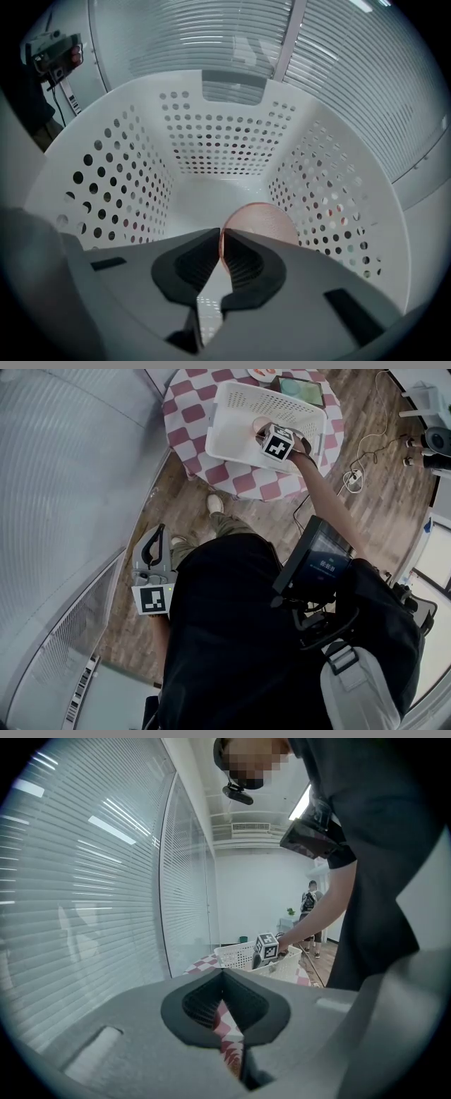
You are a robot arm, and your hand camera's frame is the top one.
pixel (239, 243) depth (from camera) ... 8.7 centimeters
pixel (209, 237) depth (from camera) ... 9.4 centimeters
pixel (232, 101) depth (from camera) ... 38.5 centimeters
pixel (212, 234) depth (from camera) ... 9.6 centimeters
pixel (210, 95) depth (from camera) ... 38.4 centimeters
